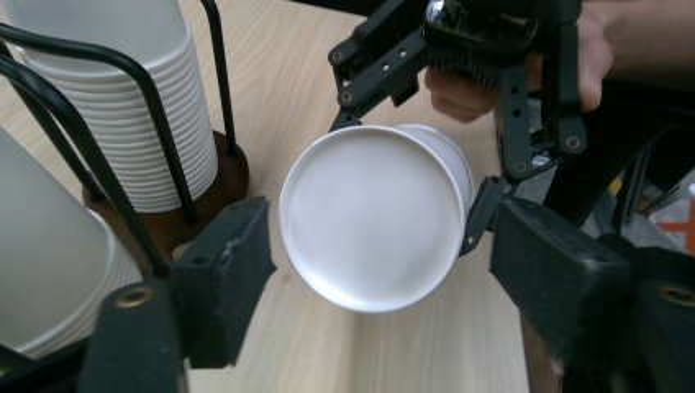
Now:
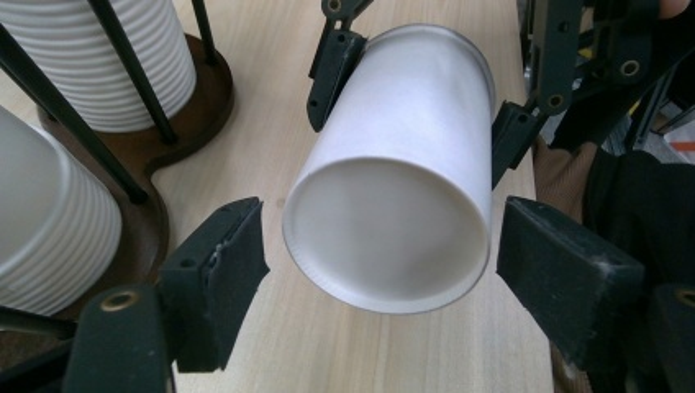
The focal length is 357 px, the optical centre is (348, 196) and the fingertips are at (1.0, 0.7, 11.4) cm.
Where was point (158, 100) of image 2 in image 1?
[188, 188]
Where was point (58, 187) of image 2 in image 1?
[105, 262]
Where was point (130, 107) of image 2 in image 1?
[163, 192]
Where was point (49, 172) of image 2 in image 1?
[101, 250]
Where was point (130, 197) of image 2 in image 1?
[154, 270]
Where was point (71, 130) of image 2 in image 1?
[120, 211]
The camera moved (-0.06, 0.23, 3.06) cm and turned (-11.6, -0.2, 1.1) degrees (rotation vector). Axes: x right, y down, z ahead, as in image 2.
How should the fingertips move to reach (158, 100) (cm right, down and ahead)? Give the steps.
Match in image 1: (188, 188)
Lens distortion: small
With the camera's turn undone = (188, 188) rotated by (11.6, 0.2, -1.1) degrees = (185, 118)
Parallax in x = 185 - 158 = 27 px
Pixels from centre = 185 - 348 = -163 px
Depth = (focal length * move right - pixels from centre * move ahead) / parallax = (357 * (-0.06) - (-163) * 3.06) / 27 = (-21.42 - (-498.78)) / 27 = 477.36 / 27 = 17.7 cm
Right of the camera = (x - centre x) * depth / focal length = (158 - 348) * 17.7 / 357 = -9.4 cm
Down from the camera = (y - centre y) * depth / focal length = (100 - 196) * 17.7 / 357 = -4.8 cm
Offset = (right, down, depth) - fingertips = (-9.4, -4.8, 17.7) - (1.0, 0.7, 11.4) = (-10.4, -5.5, 6.3) cm
Would the fingertips close on that exact spot? no
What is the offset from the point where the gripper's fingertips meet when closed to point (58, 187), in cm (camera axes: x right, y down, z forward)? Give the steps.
Match in image 1: (105, 262)
Lens distortion: small
With the camera's turn undone = (105, 262) rotated by (11.6, 0.2, -1.1) degrees = (112, 193)
Parallax in x = 112 - 58 = 54 px
Pixels from centre = 112 - 348 = -236 px
Depth = (focal length * move right - pixels from centre * move ahead) / parallax = (357 * (-0.06) - (-236) * 3.06) / 54 = (-21.42 - (-722.16)) / 54 = 700.74 / 54 = 13.0 cm
Right of the camera = (x - centre x) * depth / focal length = (58 - 348) * 13.0 / 357 = -10.6 cm
Down from the camera = (y - centre y) * depth / focal length = (187 - 196) * 13.0 / 357 = -0.3 cm
Offset = (right, down, depth) - fingertips = (-10.6, -0.3, 13.0) - (1.0, 0.7, 11.4) = (-11.6, -1.0, 1.6) cm
Would the fingertips close on that exact spot? no
